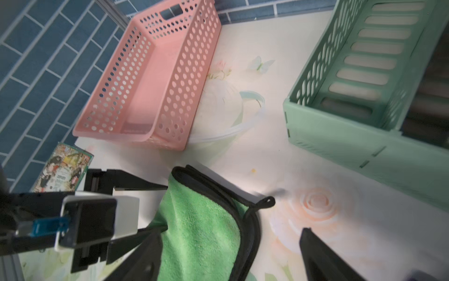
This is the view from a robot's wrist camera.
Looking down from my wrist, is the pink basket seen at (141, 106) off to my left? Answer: Yes
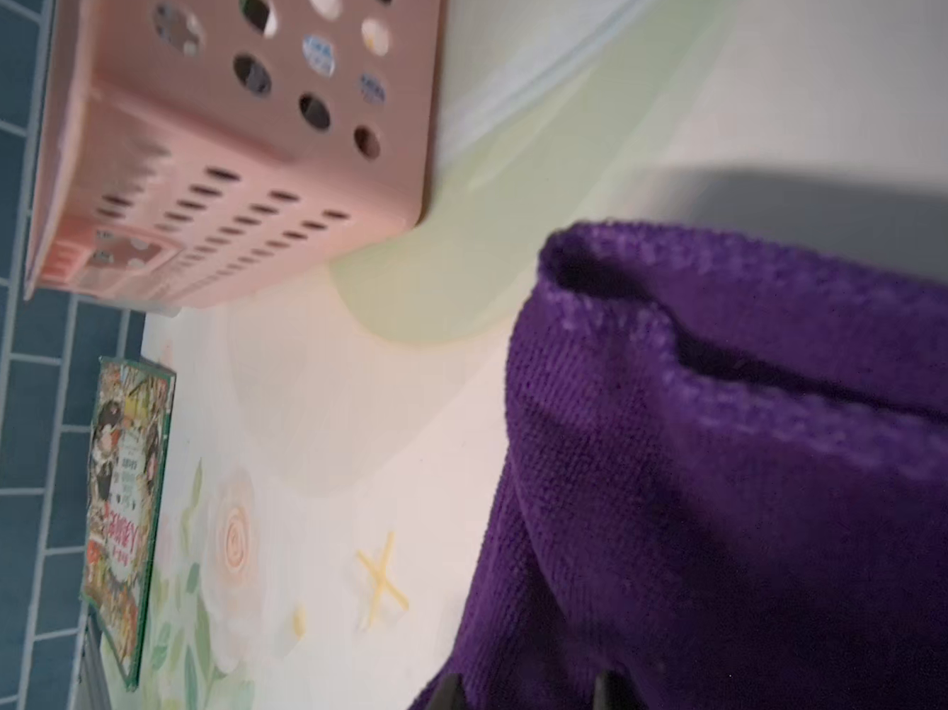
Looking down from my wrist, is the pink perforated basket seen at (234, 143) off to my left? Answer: Yes
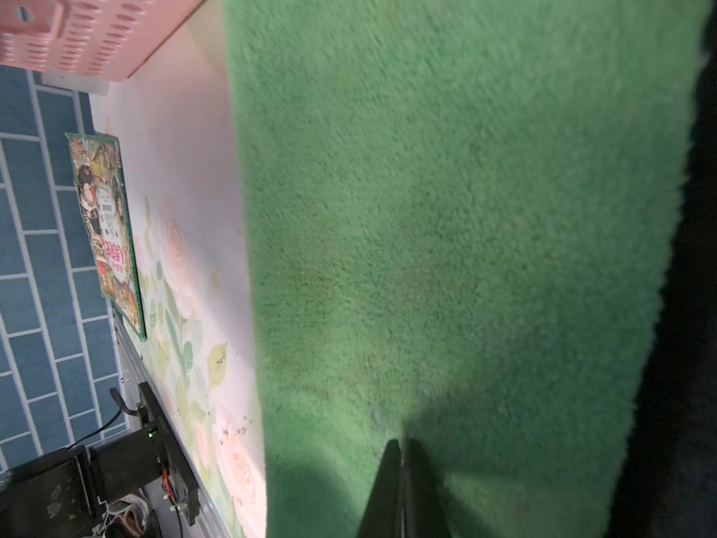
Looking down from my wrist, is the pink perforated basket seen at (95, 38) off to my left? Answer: Yes
